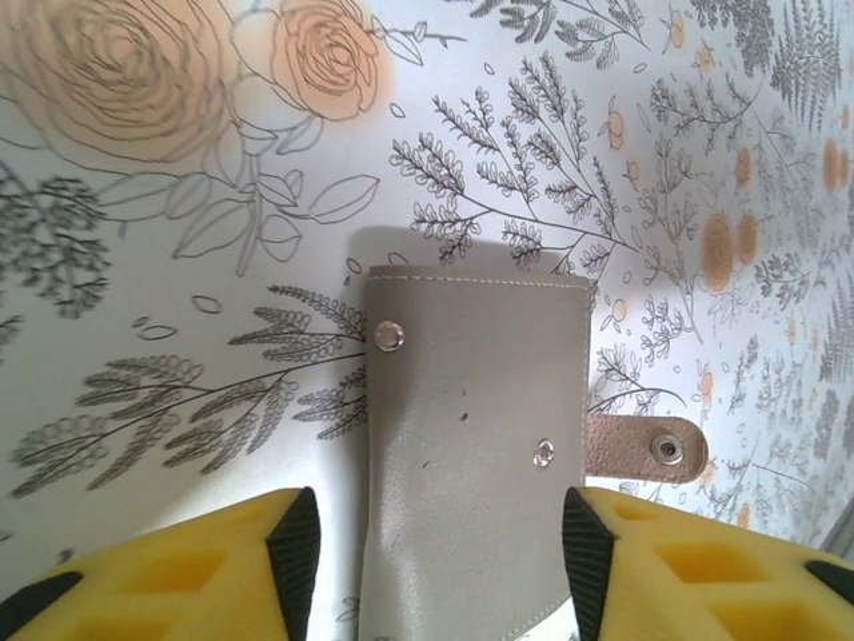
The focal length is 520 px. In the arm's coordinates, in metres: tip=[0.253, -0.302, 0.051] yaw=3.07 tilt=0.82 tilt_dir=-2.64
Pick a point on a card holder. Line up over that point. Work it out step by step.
Card holder: pixel (474, 429)
Spot straight below the gripper: (334, 465)
Error right in the image ~ 0.031 m
Error up in the image ~ 0.005 m
Image right, in the arm's axes = (cos(yaw), sin(yaw)) = (cos(3.07), sin(3.07)) = (-0.997, 0.072)
Image up, in the arm's axes = (-sin(yaw), cos(yaw)) = (-0.072, -0.997)
Move = error right * image right + error up * image up = 0.031 * (-0.997, 0.072) + 0.005 * (-0.072, -0.997) = (-0.031, -0.003) m
New position = tip + move = (0.253, -0.302) + (-0.031, -0.003) = (0.222, -0.305) m
Length of the move = sqrt((-0.031)**2 + (-0.003)**2) = 0.031 m
Lined up already (within 0.02 m)? 0.031 >= 0.02, so no
